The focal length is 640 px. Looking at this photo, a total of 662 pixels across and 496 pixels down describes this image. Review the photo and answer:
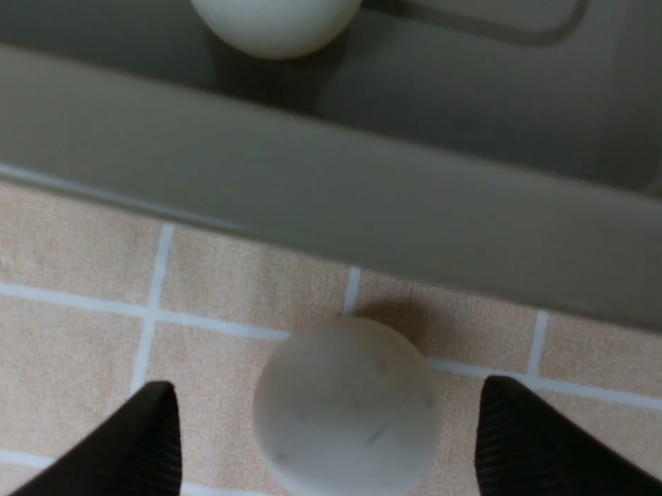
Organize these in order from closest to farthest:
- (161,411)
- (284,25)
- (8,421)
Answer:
1. (161,411)
2. (284,25)
3. (8,421)

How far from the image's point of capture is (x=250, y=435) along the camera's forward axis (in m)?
0.155

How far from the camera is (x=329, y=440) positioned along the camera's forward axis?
0.120m

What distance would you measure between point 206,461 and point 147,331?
0.035m

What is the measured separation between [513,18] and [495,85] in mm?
17

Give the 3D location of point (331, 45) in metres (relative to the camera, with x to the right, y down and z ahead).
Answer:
(0.000, -0.049, 0.157)

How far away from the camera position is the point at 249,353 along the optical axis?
156 mm

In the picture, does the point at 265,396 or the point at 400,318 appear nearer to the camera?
the point at 265,396

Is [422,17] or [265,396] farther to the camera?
[422,17]

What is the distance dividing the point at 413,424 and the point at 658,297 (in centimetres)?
6.3

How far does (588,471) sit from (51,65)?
81 mm

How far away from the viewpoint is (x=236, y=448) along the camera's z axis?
155 mm

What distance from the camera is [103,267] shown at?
0.154m

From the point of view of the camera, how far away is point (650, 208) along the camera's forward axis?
7.3 cm

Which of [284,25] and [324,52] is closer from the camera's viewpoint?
[284,25]

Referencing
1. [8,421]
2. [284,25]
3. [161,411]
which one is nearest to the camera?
[161,411]

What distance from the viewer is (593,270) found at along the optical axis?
7.2 centimetres

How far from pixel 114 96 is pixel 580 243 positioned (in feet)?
0.177

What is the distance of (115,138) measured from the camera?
7.0cm

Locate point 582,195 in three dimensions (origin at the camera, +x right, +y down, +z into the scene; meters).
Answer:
(0.028, -0.006, 0.073)

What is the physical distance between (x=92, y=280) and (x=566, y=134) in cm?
12.2

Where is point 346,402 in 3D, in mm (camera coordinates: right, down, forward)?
(3, 30, 122)

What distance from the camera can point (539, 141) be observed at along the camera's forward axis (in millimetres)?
160
